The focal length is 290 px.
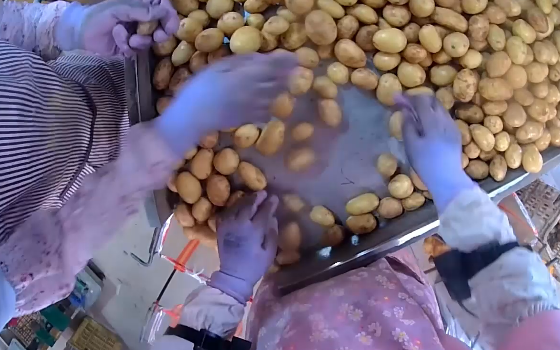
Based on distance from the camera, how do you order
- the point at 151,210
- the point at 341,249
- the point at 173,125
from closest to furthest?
the point at 173,125 → the point at 151,210 → the point at 341,249

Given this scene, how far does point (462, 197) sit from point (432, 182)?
0.045m

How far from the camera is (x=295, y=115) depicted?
1.581 feet

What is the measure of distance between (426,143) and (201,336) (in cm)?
39.4

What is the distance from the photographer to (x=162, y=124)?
0.288m

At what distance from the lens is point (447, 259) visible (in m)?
0.312

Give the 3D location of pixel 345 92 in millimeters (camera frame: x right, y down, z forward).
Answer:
(102, -136, 453)

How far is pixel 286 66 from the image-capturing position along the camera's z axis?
333 millimetres

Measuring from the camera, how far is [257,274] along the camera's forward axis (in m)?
0.421

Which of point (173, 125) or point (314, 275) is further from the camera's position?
point (314, 275)

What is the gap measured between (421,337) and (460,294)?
0.100m

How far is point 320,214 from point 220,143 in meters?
0.209

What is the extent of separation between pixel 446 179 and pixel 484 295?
15.3 cm

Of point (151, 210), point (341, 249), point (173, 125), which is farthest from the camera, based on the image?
point (341, 249)

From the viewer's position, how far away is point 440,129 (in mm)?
324

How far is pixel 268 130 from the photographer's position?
45.3cm

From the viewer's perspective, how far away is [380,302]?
0.309 meters

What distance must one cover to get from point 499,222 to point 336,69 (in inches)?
12.60

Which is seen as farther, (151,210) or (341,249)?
(341,249)

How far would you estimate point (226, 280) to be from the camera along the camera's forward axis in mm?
410

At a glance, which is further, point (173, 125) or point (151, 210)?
point (151, 210)

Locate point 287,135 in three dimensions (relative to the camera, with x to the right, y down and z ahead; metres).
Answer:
(0.012, -0.065, 0.484)

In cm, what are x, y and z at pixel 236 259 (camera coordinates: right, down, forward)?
(-6.6, 12.2, 41.7)
